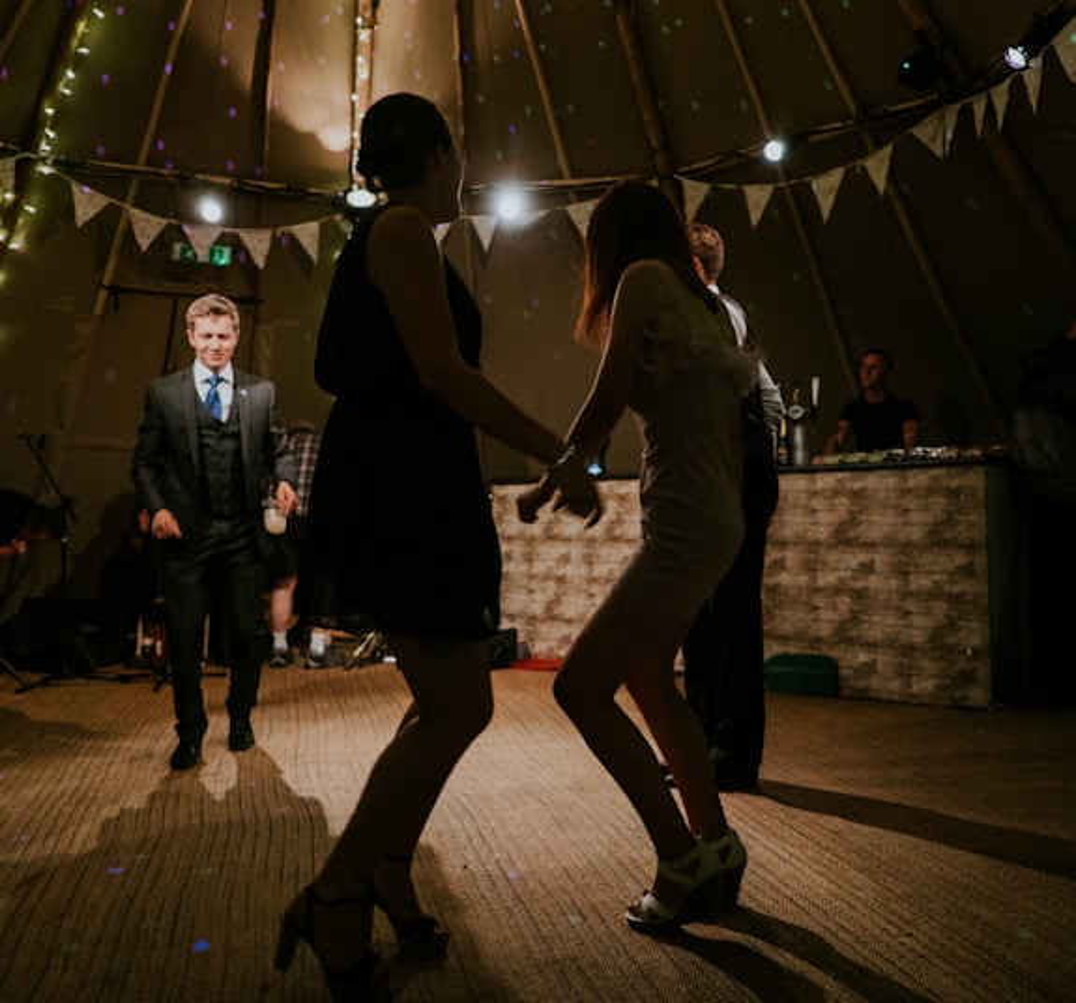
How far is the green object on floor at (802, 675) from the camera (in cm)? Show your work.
Edge pixels: (763, 673), (839, 676)
Real size ≈ 35.0 cm
Size in pixels = sqrt((839 - 763)^2 + (676 - 673)^2) = 76 px
Focal length ≈ 930 px
Depth = focal length * real size / size in pixels = 930 * 35.0 / 76 = 428.3 cm
